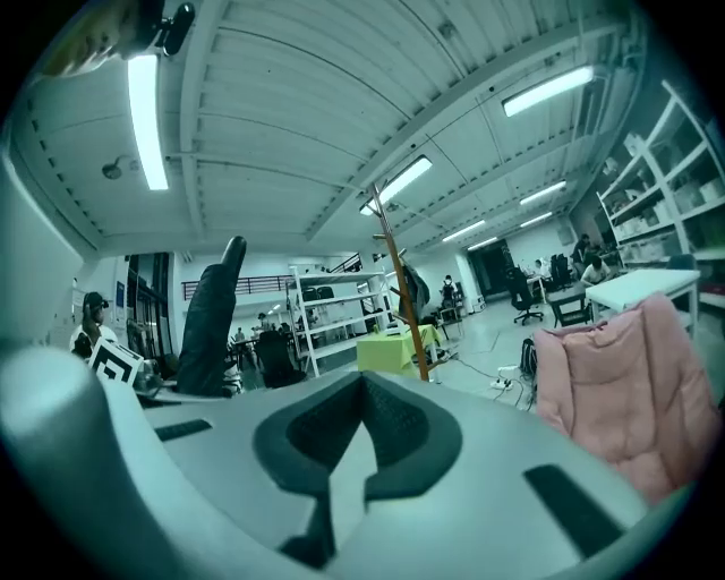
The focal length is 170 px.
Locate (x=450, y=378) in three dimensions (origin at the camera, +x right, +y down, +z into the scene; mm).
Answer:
(1072, 1131, 1841)

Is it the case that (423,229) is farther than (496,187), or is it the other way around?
(423,229)

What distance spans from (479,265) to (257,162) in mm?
6178

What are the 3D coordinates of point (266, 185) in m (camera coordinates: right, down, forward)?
(-1.190, -1.261, 1.760)

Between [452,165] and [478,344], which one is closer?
[452,165]

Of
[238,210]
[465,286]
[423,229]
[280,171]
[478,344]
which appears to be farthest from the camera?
[465,286]

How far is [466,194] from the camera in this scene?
2637 millimetres

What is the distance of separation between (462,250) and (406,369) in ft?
16.10

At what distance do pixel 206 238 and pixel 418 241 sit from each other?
5.10 m

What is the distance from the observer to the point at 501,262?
4.72 metres

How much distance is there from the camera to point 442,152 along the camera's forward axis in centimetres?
183.0

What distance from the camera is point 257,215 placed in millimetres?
2226

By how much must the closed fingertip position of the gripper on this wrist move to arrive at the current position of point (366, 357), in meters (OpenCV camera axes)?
(0.042, 0.788, 1.869)

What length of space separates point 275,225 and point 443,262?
15.243 ft

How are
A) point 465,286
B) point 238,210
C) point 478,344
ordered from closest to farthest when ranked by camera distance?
point 238,210 < point 478,344 < point 465,286

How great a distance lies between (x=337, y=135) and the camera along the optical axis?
1.40 metres

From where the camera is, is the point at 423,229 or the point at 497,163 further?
the point at 423,229

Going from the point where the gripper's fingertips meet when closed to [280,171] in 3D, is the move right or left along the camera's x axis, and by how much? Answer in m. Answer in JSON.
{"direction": "left", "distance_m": 0.951}

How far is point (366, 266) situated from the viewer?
4.05 meters

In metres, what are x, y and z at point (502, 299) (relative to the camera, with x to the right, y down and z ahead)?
(4.846, 0.419, 5.021)

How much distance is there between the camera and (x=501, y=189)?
285.1 cm

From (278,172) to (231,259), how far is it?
6.683 ft

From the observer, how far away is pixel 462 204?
3.31 meters

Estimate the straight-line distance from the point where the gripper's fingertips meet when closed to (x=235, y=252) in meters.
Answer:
0.29

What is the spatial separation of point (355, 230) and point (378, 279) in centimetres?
123.3

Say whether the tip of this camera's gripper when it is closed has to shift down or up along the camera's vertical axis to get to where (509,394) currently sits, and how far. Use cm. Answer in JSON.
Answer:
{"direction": "down", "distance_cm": 90.6}

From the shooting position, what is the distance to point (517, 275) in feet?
8.95
